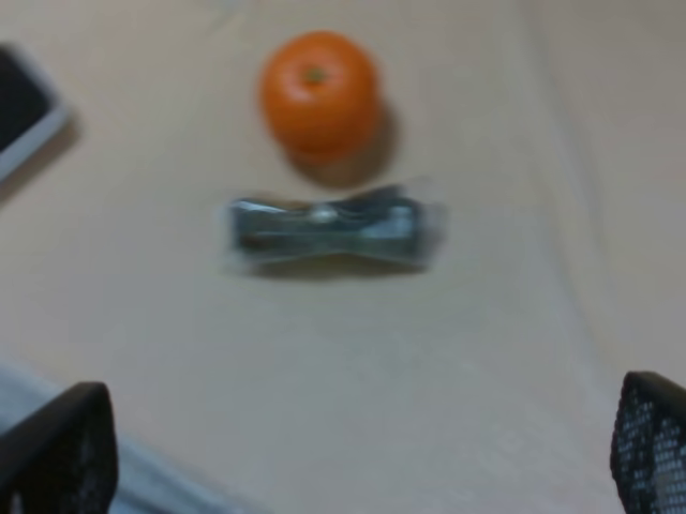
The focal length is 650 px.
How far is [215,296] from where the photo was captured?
0.403 meters

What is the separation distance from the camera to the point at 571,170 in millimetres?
419

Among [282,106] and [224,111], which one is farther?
[224,111]

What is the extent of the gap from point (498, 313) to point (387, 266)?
74 millimetres

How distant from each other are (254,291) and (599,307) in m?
0.212

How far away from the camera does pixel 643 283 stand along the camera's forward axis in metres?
0.405

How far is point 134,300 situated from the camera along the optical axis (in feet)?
1.320

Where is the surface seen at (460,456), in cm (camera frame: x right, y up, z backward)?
(6.7, -11.7, -38.4)

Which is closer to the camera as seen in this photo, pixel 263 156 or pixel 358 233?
pixel 358 233

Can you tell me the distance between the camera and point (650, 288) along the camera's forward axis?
40.4 cm

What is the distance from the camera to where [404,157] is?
0.421 m

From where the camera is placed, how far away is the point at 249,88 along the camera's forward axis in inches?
16.93

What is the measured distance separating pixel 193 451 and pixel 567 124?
309 millimetres

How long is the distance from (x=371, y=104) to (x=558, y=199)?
0.134m

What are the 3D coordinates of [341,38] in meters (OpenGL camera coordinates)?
(-0.003, 0.130, -0.388)

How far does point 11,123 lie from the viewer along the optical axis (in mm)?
404

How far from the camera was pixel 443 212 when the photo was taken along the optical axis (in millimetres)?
414

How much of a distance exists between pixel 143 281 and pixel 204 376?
7.1 cm

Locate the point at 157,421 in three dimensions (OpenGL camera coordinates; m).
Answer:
(-0.111, -0.097, -0.388)

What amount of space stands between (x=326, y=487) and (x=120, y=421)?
0.127m
